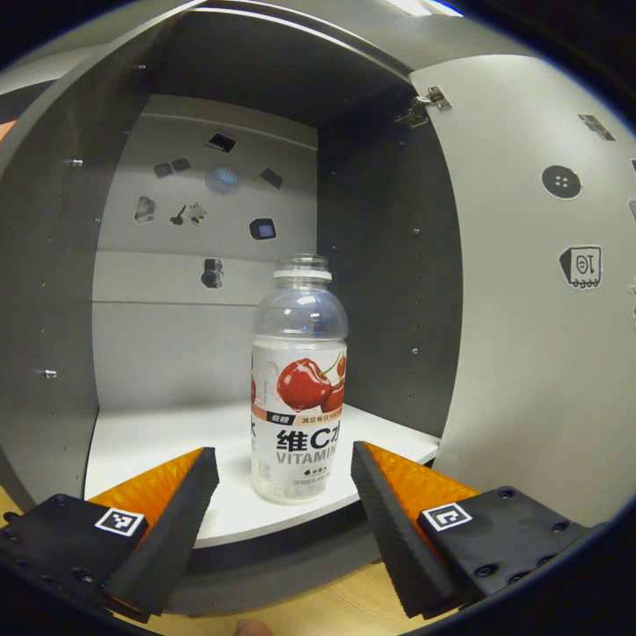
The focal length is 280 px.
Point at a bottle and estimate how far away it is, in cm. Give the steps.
Location: (299, 363)
Endpoints: (250, 377), (344, 380)
Apparent size = √((344 − 250)² + (380 − 377)²) = 94 px
True size ≈ 6.1 cm
Depth = focal length × true size ÷ apparent size = 280 × 6.1 ÷ 94 = 18.2 cm
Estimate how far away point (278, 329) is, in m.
0.176
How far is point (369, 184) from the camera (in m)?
0.374
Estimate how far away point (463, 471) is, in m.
0.214
